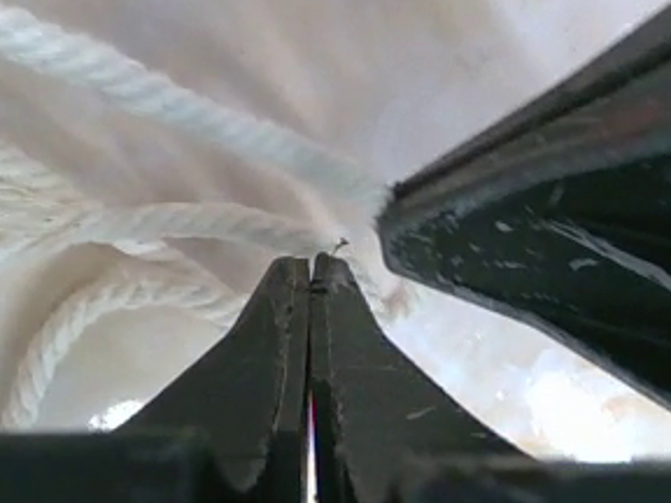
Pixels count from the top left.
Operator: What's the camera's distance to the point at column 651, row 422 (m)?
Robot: 0.234
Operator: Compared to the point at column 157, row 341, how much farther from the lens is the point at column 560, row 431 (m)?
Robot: 0.042
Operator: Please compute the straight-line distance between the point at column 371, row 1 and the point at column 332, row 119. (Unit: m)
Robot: 0.026
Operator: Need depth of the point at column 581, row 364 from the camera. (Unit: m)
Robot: 0.223
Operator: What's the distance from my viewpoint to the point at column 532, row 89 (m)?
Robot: 0.205
